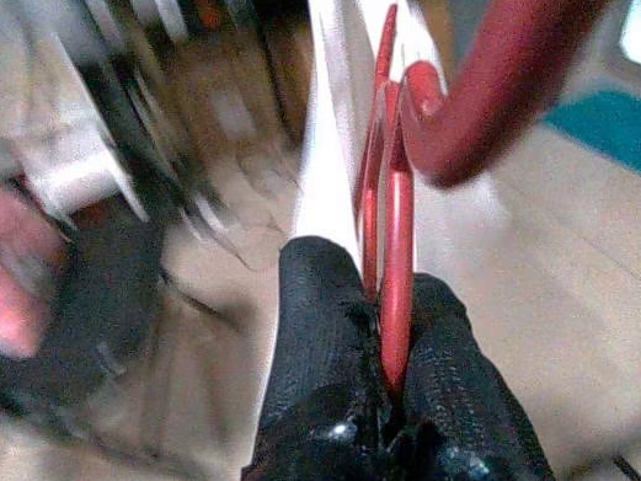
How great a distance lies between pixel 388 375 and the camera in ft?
0.22

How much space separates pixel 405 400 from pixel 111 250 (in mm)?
945

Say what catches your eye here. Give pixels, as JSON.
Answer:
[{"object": "red wire", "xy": [396, 287]}]

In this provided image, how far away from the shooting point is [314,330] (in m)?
0.07

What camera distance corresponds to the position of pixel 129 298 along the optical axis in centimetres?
83.8

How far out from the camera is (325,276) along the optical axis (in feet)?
0.26

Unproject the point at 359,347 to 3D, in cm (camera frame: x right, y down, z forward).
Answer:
(0.5, 1.4, 6.5)

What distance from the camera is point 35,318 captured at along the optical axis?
0.84 meters

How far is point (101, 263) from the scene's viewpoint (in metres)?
0.90

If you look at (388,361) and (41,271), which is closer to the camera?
(388,361)

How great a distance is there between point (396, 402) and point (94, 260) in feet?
3.10

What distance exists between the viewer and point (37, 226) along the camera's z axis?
884mm

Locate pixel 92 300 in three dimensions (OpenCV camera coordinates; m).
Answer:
(-0.382, 0.101, 0.848)

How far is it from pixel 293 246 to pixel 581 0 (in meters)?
0.06

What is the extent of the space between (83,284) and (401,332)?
91.2 centimetres

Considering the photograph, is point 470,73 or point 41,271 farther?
point 41,271

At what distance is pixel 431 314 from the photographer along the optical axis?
0.08 metres
